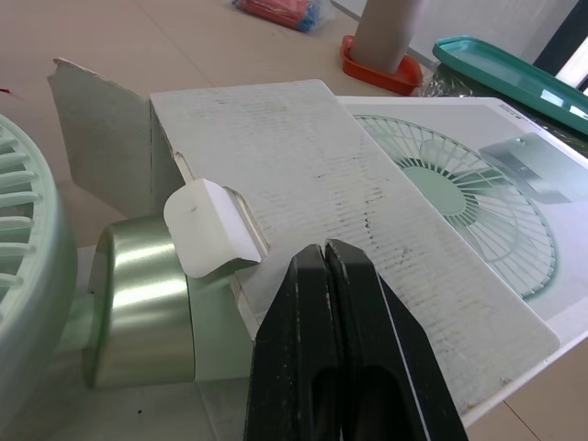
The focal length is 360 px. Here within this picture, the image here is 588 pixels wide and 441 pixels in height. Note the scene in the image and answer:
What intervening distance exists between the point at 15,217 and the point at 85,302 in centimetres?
3.1

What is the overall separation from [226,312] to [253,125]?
81 millimetres

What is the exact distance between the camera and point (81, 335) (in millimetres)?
104

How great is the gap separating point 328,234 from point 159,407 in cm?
10.1

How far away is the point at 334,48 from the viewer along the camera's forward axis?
0.52 meters

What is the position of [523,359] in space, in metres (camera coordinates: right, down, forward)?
(0.066, 0.039, 0.101)

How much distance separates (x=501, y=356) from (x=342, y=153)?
92 millimetres

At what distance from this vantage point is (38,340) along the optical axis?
84 millimetres

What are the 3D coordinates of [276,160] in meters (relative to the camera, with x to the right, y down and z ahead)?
(-0.007, -0.024, 0.140)

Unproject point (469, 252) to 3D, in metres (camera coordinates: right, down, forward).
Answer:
(0.062, 0.010, 0.125)

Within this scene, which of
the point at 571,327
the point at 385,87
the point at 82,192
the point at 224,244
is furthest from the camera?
the point at 385,87

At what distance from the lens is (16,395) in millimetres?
82

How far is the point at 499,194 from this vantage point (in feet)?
0.58

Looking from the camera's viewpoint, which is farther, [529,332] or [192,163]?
[192,163]

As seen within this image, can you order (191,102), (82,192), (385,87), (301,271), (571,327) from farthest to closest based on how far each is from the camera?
1. (385,87)
2. (82,192)
3. (191,102)
4. (571,327)
5. (301,271)

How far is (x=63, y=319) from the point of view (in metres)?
0.09

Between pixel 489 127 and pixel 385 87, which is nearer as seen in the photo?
pixel 489 127

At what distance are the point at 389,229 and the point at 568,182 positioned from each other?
0.481ft

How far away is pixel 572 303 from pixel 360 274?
0.11 m

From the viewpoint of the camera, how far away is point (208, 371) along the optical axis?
0.381 feet

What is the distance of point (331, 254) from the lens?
9.6cm

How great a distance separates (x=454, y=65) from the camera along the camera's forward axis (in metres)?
0.37

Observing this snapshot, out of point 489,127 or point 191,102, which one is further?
point 489,127
